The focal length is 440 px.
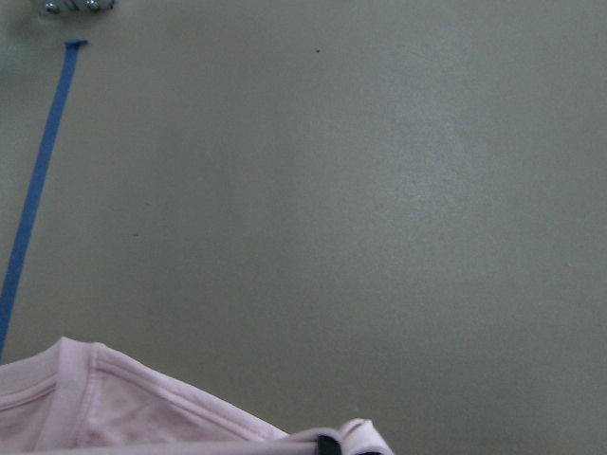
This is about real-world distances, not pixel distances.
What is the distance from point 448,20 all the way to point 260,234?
0.21m

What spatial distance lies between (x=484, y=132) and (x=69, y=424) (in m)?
0.29

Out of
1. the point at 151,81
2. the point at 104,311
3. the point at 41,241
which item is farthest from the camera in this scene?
the point at 151,81

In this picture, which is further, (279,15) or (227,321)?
(279,15)

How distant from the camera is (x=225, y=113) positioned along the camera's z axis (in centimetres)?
30.0

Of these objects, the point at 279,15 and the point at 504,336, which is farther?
the point at 279,15

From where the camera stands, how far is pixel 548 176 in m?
0.26

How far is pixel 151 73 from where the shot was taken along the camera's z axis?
32.0 centimetres

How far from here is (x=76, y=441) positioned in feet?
0.74

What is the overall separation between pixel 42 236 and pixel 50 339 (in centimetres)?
6.7

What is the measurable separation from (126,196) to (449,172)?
0.20 metres

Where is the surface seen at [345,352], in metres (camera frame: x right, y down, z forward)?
(0.022, 0.068, 0.235)

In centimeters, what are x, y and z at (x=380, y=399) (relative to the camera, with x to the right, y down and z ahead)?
(3.9, 8.9, 22.5)

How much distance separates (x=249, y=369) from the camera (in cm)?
23.6

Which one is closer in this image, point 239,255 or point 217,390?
point 217,390

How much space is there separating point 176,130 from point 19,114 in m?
0.12

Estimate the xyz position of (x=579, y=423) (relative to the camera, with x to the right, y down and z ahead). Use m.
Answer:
(0.134, 0.096, 0.212)

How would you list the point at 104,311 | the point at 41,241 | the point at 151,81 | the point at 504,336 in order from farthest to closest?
the point at 151,81 → the point at 41,241 → the point at 104,311 → the point at 504,336

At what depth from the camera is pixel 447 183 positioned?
267 mm

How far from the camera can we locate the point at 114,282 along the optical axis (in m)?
0.26

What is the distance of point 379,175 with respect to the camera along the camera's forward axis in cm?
27.3

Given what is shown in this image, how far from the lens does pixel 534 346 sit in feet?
0.75

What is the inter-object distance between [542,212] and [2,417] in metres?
0.32
